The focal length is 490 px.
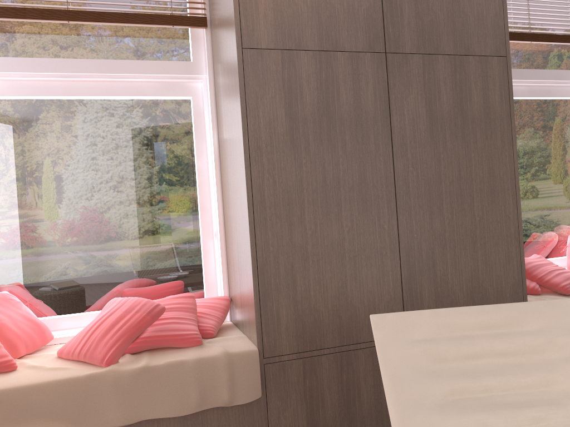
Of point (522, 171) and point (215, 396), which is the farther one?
point (522, 171)

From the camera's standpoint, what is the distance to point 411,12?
2.33 metres

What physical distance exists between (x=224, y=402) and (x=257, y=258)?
1.96 feet

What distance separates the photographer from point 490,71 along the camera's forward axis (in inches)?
96.5

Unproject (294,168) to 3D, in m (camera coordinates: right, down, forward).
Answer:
(0.04, -0.20, 2.14)

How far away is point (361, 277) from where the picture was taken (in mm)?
2226

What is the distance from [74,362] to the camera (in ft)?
6.70

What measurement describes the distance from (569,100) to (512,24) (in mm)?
707

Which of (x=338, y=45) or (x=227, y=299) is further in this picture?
(x=227, y=299)

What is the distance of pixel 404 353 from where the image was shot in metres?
1.44

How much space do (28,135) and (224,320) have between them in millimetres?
1361

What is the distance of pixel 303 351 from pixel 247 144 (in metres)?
0.92

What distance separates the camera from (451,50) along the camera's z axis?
94.1 inches

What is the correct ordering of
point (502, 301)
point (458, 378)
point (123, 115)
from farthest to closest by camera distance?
point (123, 115) > point (502, 301) > point (458, 378)

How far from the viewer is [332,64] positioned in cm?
221

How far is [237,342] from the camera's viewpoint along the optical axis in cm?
218

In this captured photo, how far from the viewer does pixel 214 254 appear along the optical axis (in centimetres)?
274

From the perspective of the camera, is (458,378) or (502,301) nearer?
(458,378)

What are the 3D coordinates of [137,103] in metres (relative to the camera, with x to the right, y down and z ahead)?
(-0.79, -0.59, 2.65)

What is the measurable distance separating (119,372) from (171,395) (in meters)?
0.22

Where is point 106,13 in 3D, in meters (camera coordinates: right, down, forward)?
(-0.89, -1.00, 2.47)

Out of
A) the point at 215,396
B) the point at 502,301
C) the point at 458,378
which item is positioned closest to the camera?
the point at 458,378

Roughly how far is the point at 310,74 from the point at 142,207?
45.5 inches
